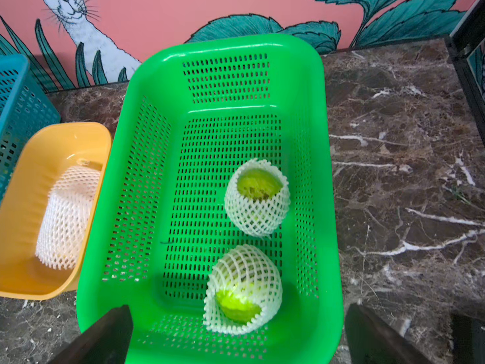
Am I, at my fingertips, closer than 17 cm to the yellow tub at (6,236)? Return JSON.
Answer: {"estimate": false}
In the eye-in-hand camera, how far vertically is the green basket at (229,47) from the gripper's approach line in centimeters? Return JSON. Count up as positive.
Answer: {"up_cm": 11.9}
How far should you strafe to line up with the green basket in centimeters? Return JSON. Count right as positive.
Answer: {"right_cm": -1.0}
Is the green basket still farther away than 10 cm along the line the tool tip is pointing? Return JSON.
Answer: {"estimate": true}
